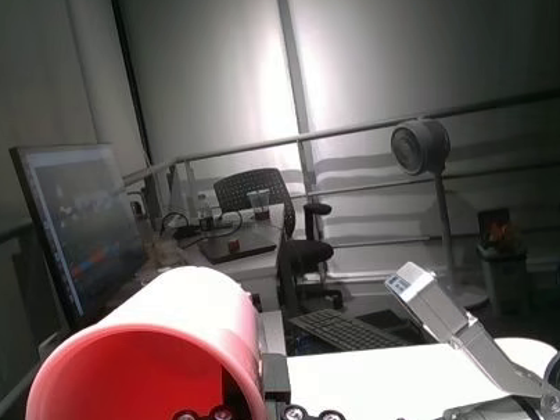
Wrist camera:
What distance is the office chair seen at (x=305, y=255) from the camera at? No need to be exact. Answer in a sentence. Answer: The estimated depth of the office chair seen at (x=305, y=255) from the camera is 300 cm.
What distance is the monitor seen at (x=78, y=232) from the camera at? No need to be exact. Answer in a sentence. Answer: The estimated depth of the monitor seen at (x=78, y=232) from the camera is 113 cm.
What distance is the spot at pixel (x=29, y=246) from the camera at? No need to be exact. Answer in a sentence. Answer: The estimated depth of the spot at pixel (x=29, y=246) from the camera is 129 cm.
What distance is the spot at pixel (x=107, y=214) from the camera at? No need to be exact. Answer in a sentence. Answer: The estimated depth of the spot at pixel (x=107, y=214) from the camera is 135 cm.
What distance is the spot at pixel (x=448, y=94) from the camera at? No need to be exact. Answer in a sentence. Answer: The estimated depth of the spot at pixel (x=448, y=94) from the camera is 306 cm.
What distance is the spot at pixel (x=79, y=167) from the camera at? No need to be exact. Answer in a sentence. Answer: The estimated depth of the spot at pixel (x=79, y=167) from the camera is 125 cm.
